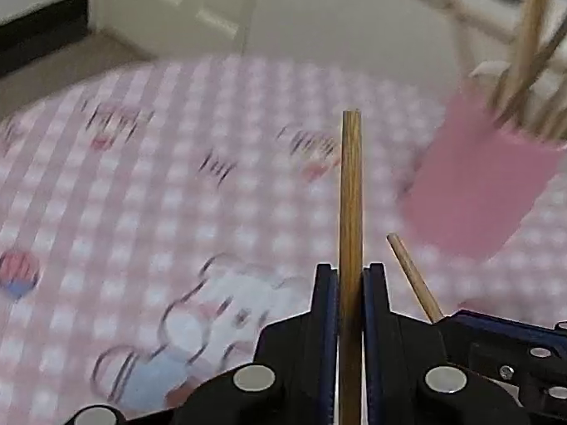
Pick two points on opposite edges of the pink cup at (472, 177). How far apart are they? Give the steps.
Real size ≈ 7.8 cm
Endpoints: (425, 151), (529, 210)
Apparent size = √((529 - 425)² + (210 - 151)²) = 120 px
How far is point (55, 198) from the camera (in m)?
0.281
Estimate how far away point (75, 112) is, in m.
0.341
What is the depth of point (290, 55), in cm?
69.2
